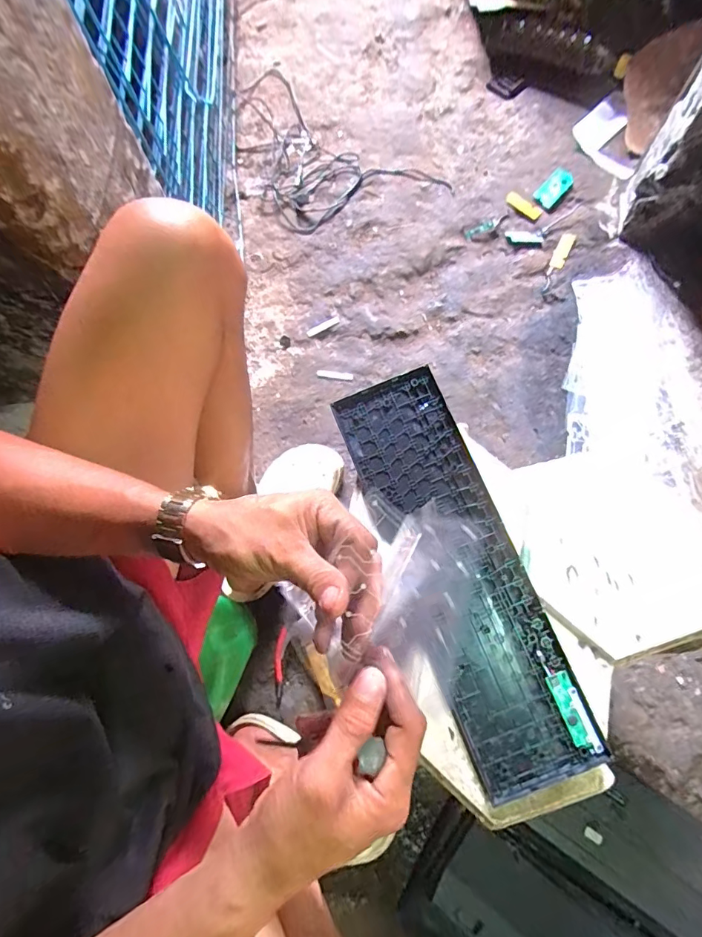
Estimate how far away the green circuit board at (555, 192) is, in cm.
86.7
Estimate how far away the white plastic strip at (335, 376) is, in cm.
79.3
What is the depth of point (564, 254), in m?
0.845
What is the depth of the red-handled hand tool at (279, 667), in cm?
69.2
